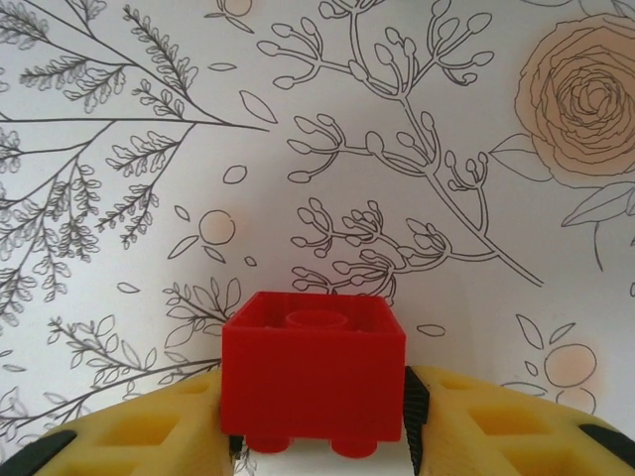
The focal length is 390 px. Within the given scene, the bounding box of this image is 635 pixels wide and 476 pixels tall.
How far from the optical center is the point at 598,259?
0.09 meters

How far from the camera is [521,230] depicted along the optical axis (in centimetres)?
9.4

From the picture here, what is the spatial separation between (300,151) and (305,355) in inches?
1.97

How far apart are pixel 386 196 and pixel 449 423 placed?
51 mm

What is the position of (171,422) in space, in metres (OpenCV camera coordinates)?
(-0.027, 0.034, 0.070)

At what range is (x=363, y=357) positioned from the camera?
0.218 ft

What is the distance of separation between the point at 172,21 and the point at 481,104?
7.8 cm

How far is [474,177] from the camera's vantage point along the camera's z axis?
9.4cm

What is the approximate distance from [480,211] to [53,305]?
0.11 meters

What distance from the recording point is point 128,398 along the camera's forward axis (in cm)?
10.0

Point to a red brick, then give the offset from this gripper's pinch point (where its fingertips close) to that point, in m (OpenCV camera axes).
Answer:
(313,372), offset (-0.002, -0.012, -0.026)

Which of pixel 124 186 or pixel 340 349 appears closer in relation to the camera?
pixel 340 349

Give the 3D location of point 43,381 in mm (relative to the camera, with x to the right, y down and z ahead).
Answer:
(-73, 38, 100)

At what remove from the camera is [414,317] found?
0.315ft

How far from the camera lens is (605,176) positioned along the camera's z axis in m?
0.09

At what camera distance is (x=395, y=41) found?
9.2 centimetres

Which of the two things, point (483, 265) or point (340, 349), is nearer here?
point (340, 349)
